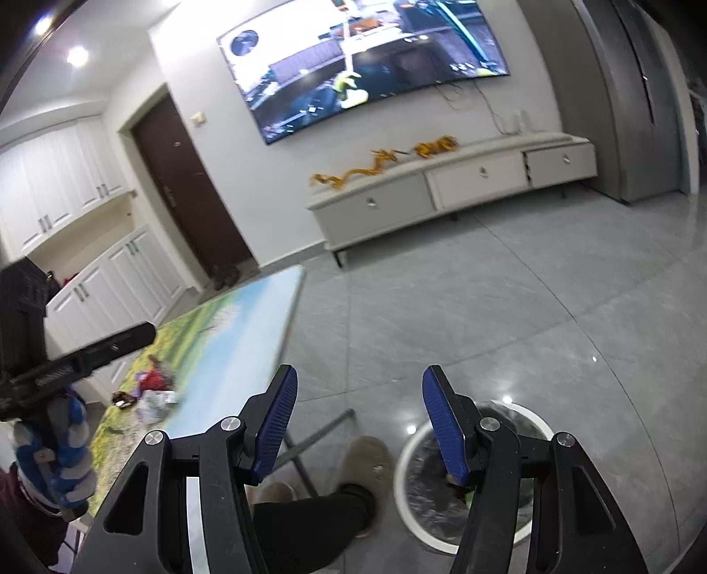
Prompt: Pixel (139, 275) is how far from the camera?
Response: That's 1.86 metres.

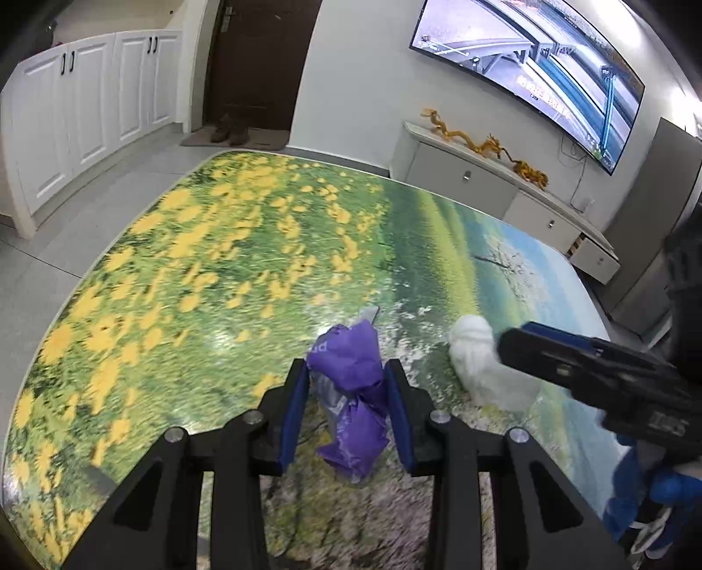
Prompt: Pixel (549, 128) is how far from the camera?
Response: That's 1.01 metres.

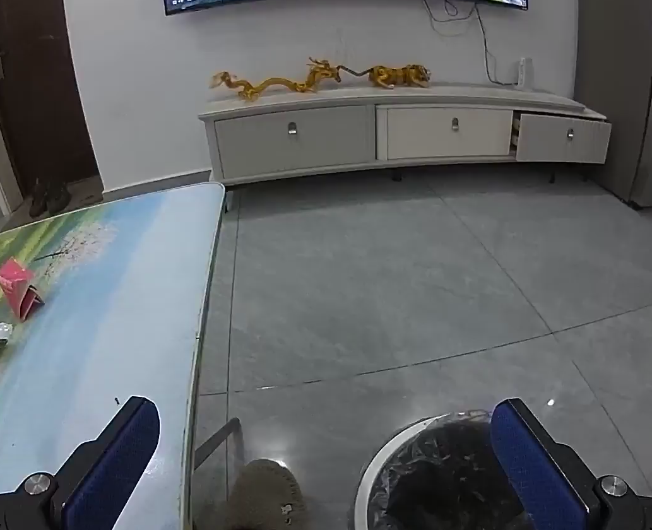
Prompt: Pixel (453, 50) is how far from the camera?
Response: That's 1.50 metres.

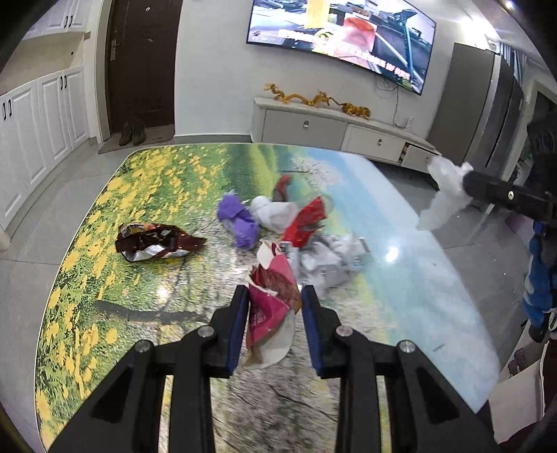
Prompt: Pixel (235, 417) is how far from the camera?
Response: That's 0.12 metres.

